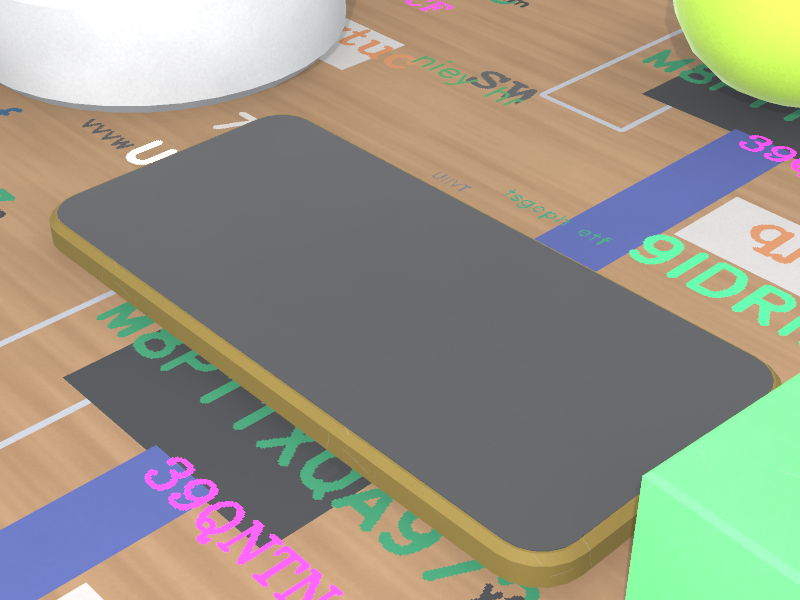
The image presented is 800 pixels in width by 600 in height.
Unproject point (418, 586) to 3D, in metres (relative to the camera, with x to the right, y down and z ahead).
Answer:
(0.003, 0.048, 0.227)

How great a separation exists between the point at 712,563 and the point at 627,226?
0.14 meters

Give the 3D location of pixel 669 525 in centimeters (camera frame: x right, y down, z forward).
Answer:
(3.8, 3.2, 18.9)

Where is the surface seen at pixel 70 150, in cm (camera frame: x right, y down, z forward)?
(-8.5, -3.9, 34.9)

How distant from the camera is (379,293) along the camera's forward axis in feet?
0.93

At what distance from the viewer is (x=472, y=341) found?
0.881 feet

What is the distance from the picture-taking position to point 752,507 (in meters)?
0.18

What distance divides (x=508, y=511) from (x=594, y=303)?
65 mm

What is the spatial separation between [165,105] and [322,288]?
0.341ft

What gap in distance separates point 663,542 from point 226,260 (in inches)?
5.24

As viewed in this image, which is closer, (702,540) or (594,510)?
(702,540)

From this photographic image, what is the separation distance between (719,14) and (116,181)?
0.509ft

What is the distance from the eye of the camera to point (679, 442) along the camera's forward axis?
244 mm

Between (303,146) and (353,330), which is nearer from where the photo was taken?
(353,330)

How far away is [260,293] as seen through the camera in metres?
0.28

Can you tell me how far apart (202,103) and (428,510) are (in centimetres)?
17.0

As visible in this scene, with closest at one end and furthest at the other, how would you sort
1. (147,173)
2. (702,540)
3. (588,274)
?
(702,540) < (588,274) < (147,173)

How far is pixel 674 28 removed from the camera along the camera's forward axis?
41.0cm

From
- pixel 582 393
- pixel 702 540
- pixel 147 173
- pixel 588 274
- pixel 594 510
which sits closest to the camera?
pixel 702 540

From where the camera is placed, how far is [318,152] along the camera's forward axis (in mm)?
331

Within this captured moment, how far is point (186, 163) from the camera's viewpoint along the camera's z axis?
327 millimetres

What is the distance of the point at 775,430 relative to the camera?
19.6 centimetres
